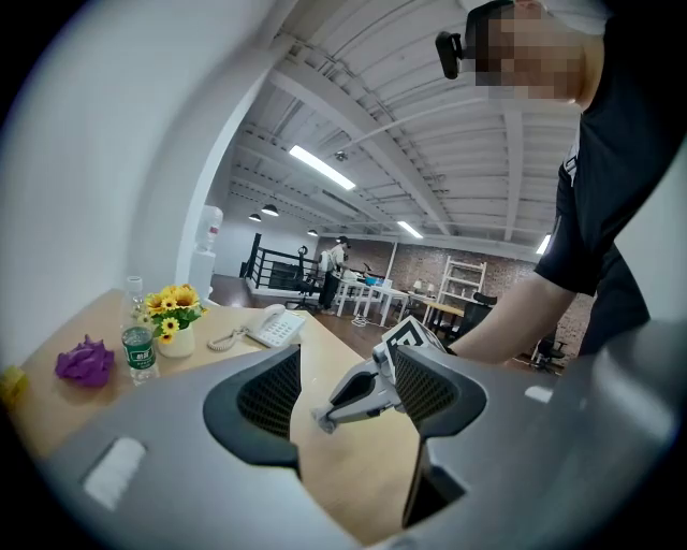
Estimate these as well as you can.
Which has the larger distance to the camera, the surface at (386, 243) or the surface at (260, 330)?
The surface at (386, 243).
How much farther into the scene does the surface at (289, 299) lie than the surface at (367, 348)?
104 cm.
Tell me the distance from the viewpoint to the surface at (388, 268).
520 cm.
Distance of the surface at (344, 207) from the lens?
476 cm.
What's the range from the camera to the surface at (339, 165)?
293 cm.
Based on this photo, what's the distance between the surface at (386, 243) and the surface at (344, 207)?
183 cm.
